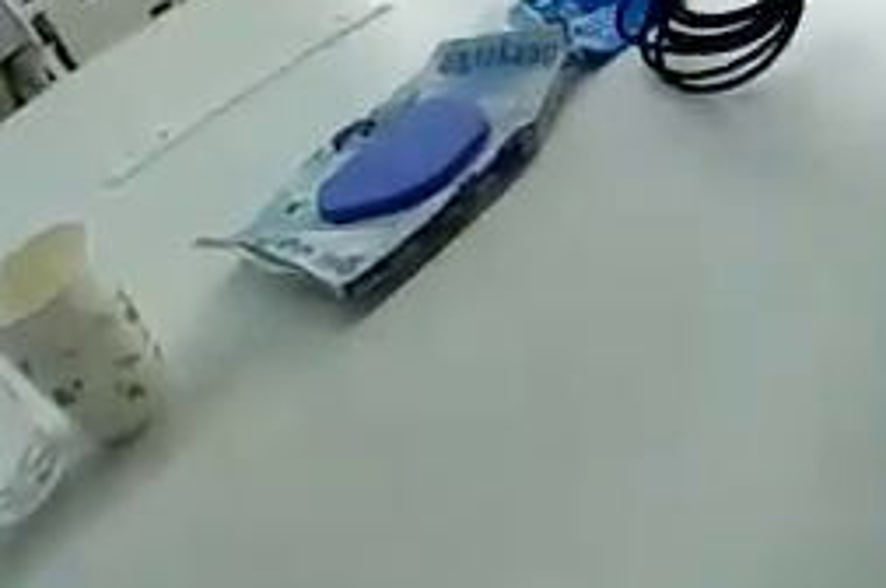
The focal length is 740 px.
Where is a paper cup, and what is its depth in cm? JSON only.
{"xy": [64, 327], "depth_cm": 26.5}
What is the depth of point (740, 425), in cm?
20.2
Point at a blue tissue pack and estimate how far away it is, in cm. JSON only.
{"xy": [499, 82], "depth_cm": 40.2}
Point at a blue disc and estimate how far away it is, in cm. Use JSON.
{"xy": [428, 141], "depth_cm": 37.6}
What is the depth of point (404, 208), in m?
0.352
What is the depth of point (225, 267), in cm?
38.5
